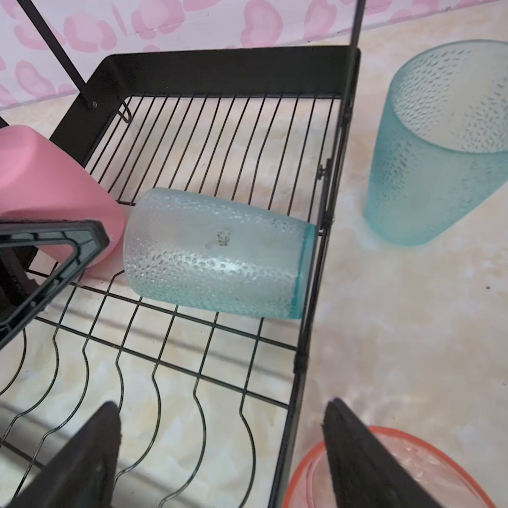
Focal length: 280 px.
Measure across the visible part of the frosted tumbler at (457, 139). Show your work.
Actual span: about 8.0 cm
Endpoints: (395, 74), (501, 185)
Span in pixels = sqrt((501 - 395)^2 + (185 - 74)^2) = 153 px
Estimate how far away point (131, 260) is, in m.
0.190
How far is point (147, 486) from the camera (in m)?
0.207
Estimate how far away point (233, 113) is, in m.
0.335
